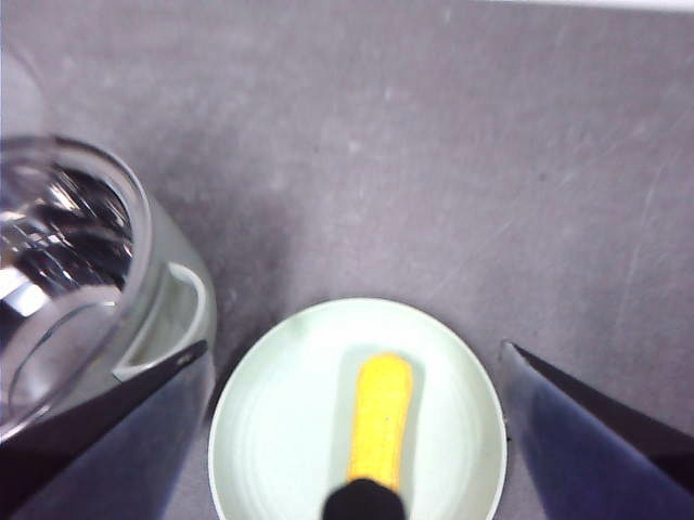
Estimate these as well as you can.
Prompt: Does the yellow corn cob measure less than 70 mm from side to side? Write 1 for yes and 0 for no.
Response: 1

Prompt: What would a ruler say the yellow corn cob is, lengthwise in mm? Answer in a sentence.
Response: That's around 82 mm.

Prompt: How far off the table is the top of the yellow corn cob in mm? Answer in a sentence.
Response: It reaches 41 mm.

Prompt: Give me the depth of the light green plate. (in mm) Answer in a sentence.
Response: It's roughly 354 mm from the lens.

